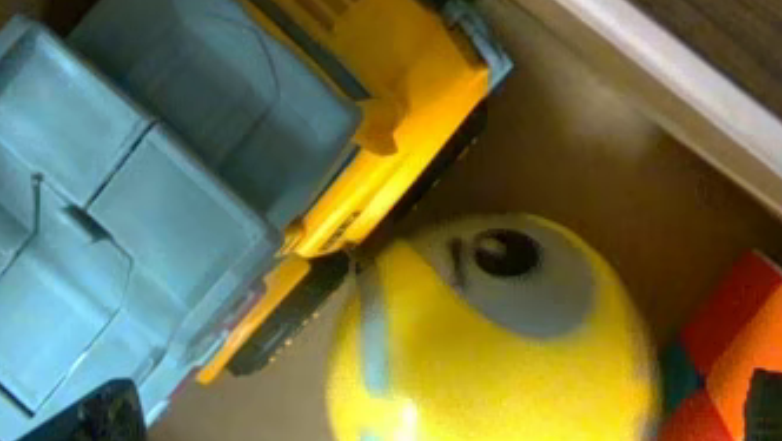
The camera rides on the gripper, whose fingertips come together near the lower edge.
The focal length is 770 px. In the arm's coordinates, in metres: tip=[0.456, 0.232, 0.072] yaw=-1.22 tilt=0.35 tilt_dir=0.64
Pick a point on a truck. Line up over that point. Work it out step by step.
Truck: at (191, 145)
Spot straight below the gripper: (439, 355)
Gap right in the image ≈ -0.033 m
Gap up in the image ≈ 0.033 m
Image right, in the arm's axes = (cos(yaw), sin(yaw)) = (cos(-1.22), sin(-1.22)) = (0.344, -0.939)
Image up, in the arm's axes = (-sin(yaw), cos(yaw)) = (0.939, 0.344)
Move = gap right * image right + gap up * image up = -0.033 * (0.344, -0.939) + 0.033 * (0.939, 0.344) = (0.020, 0.042) m
Goal = tip + move = (0.456, 0.232) + (0.020, 0.042) = (0.476, 0.274) m
Distance to move = sqrt(0.020^2 + 0.042^2) = 0.047 m
Already lined up (within 0.02 m)? 0.047 >= 0.02, so no
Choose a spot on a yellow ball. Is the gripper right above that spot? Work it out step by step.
Yellow ball: at (491, 376)
Spot straight below the gripper: (439, 355)
Gap right in the image ≈ 0.008 m
Gap up in the image ≈ -0.003 m
Image right, in the arm's axes = (cos(yaw), sin(yaw)) = (cos(-1.22), sin(-1.22)) = (0.344, -0.939)
Image up, in the arm's axes = (-sin(yaw), cos(yaw)) = (0.939, 0.344)
Move = gap right * image right + gap up * image up = 0.008 * (0.344, -0.939) + (-0.003) * (0.939, 0.344) = (0.000, -0.009) m
Goal = tip + move = (0.456, 0.232) + (0.000, -0.009) = (0.456, 0.223) m
Distance to move = sqrt(0.000^2 + (-0.009)^2) = 0.009 m
Lined up (within 0.02 m)? 0.009 < 0.02, so yes
